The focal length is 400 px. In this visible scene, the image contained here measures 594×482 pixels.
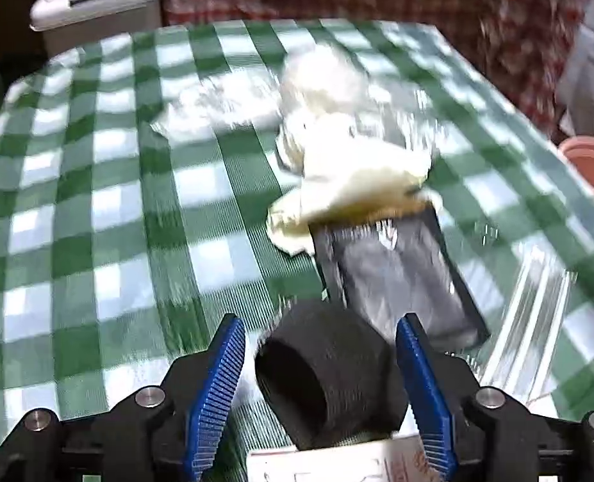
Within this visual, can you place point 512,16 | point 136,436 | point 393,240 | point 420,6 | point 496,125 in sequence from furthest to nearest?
point 420,6 > point 512,16 > point 496,125 > point 393,240 > point 136,436

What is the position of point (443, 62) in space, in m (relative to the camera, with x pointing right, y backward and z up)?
(0.148, -0.355, 0.183)

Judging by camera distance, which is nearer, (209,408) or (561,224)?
(209,408)

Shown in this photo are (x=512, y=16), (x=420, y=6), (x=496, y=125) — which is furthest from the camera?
(x=420, y=6)

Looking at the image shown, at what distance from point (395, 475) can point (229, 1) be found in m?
0.76

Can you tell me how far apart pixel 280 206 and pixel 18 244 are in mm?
162

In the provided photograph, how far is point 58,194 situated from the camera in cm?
22.0

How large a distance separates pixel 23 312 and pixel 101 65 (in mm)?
249

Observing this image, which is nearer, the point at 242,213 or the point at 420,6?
the point at 242,213

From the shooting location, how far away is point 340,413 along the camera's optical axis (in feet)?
0.40

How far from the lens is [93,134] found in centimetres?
25.4

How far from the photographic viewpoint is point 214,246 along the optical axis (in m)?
0.20

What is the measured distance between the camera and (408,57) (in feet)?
1.16

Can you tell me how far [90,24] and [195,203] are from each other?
0.38 metres

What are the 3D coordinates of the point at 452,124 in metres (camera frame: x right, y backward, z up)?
(0.123, -0.288, 0.093)

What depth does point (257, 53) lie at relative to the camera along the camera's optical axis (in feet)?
1.09

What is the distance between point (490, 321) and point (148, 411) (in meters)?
0.18

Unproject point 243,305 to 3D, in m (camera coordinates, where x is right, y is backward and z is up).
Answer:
(-0.026, -0.186, -0.031)

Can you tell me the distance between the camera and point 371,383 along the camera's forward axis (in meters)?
0.13

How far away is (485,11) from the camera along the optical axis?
0.51 metres

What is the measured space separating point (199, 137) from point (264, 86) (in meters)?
0.06

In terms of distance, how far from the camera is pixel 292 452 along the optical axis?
0.377 feet

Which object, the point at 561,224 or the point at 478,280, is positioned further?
the point at 561,224
